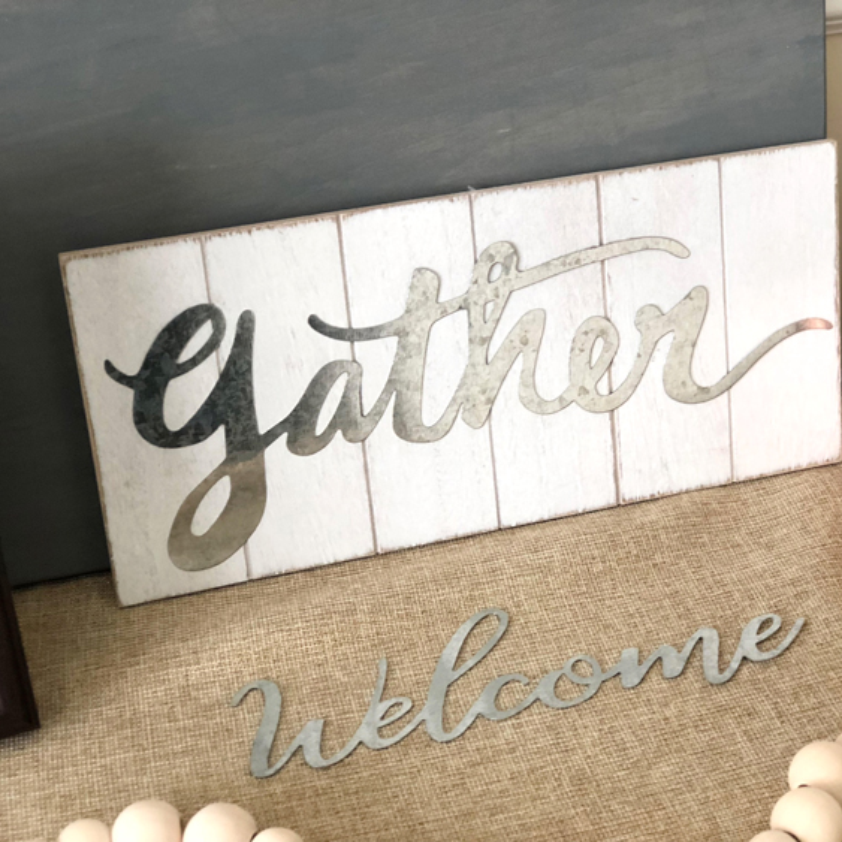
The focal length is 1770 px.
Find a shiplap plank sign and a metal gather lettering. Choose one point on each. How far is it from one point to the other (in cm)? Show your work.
Shiplap plank sign: pixel (456, 364), depth ≈ 75.8 cm
Metal gather lettering: pixel (404, 380), depth ≈ 75.4 cm
Offset in the image plane ≈ 2.3 cm
Depth offset = 75.8 - 75.4 = 0.4 cm
Distance = √(offset in the image plane² + depth offset²) = √(2.3² + 0.4²) = 2.3 cm
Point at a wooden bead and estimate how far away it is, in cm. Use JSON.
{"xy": [827, 770], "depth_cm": 64.1}
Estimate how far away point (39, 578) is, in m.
0.768
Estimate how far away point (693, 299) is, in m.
0.778
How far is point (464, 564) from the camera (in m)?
0.764
